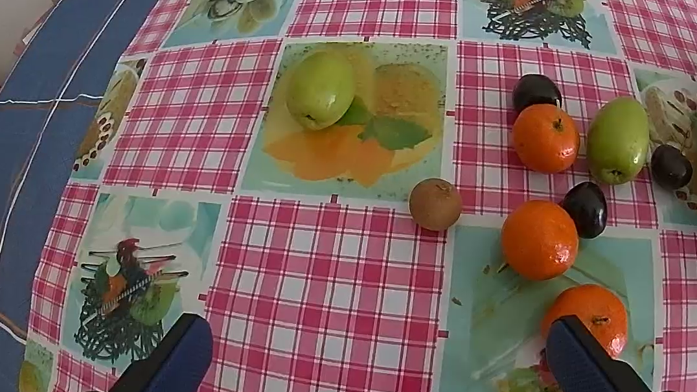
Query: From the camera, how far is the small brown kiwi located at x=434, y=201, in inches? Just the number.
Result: 7.1
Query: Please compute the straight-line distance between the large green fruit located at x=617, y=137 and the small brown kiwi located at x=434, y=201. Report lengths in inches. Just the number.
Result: 3.9
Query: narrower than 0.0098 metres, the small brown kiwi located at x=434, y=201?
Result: nope
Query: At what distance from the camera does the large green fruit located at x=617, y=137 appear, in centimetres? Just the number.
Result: 17.1
